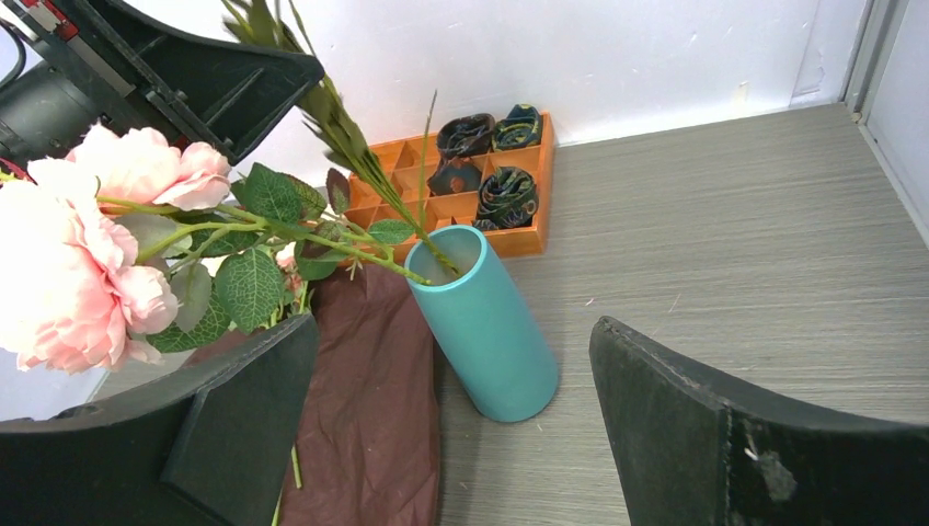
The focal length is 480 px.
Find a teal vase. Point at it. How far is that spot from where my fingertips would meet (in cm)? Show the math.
Where the fingertips would meet: pixel (449, 326), depth: about 14.9 cm
Teal vase: pixel (472, 306), depth: about 36.2 cm
Forward = object depth - fingertip depth = 36.2 - 14.9 = 21.3 cm
Right of the fingertips: about 1.4 cm
Down from the fingertips: about 1.0 cm
Distance = sqrt(forward^2 + right^2 + down^2) = sqrt(21.3^2 + 1.4^2 + 1.0^2) = 21.4 cm
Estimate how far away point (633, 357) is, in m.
0.113
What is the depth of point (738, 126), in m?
0.659
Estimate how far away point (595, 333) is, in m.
0.146
